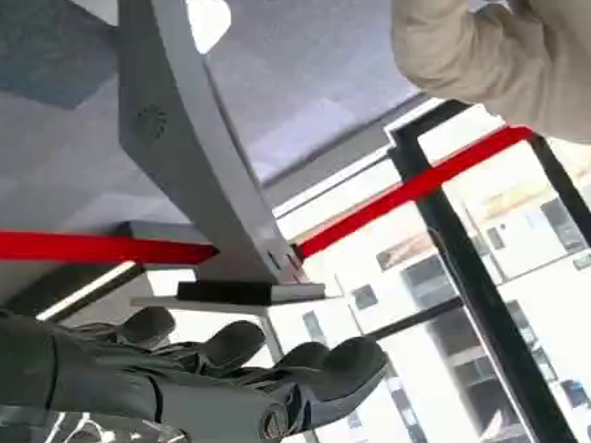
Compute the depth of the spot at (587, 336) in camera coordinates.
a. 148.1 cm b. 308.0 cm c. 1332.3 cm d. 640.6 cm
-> b. 308.0 cm
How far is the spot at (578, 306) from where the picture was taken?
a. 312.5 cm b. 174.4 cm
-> a. 312.5 cm
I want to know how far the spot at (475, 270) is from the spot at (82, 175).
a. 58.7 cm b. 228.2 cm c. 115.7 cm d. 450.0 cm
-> b. 228.2 cm
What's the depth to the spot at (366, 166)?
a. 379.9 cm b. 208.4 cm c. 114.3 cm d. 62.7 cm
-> a. 379.9 cm
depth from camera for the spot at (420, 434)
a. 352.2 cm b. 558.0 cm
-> a. 352.2 cm
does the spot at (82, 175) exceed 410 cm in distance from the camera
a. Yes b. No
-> b. No
